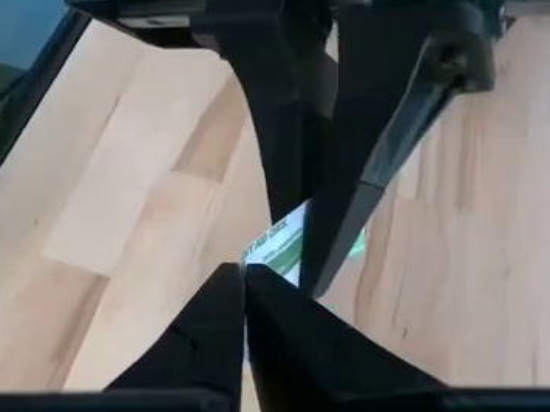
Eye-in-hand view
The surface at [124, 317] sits 0.24 m from the camera.
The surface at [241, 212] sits 0.28 m from the camera.
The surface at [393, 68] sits 0.12 m from the camera.
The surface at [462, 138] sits 0.31 m from the camera.
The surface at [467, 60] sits 0.13 m from the camera.
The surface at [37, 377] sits 0.23 m from the camera.
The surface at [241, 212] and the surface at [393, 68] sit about 0.16 m from each other.
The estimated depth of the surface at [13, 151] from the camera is 0.29 m.
